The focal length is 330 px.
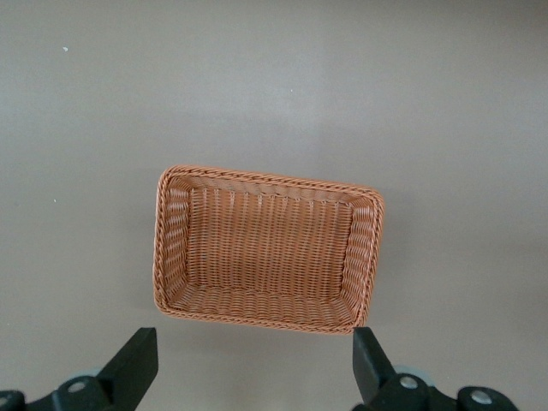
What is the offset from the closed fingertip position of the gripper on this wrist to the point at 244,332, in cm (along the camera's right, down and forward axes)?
(-4.8, 16.2, 43.7)

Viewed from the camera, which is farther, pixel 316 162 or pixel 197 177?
pixel 316 162

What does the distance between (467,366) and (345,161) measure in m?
0.45

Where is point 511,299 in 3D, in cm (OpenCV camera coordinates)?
(42.3, 16.2, 59.2)

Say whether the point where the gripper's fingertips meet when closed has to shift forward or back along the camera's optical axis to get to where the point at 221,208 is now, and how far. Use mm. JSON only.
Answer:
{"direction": "forward", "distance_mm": 396}

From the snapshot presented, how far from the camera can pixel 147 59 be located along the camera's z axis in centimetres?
52.4

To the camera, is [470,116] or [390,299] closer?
[470,116]

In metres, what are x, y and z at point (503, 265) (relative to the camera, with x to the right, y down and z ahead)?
(0.401, 0.098, 0.581)

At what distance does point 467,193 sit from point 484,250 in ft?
0.35

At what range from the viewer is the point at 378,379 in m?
0.11

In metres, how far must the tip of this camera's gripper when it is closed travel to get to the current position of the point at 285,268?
0.42

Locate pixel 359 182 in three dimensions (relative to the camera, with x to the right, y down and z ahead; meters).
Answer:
(0.138, -0.044, 0.558)

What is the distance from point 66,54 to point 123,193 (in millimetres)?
234

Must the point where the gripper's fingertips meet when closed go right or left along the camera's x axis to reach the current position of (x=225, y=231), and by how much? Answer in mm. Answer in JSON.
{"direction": "left", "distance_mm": 77}

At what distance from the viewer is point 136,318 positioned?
1.956 feet

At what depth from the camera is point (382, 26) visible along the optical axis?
516mm

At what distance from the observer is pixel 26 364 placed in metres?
0.61

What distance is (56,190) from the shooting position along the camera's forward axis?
0.56 meters

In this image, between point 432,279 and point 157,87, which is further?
point 432,279

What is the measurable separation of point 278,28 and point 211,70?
123mm

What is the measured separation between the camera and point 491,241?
0.57 metres

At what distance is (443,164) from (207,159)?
393 mm

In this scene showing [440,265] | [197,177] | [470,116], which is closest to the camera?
[197,177]

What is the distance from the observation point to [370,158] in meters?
0.55

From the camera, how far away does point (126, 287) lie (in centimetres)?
58.6

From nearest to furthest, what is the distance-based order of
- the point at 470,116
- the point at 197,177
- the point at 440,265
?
the point at 197,177 < the point at 470,116 < the point at 440,265

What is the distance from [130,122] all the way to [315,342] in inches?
19.64
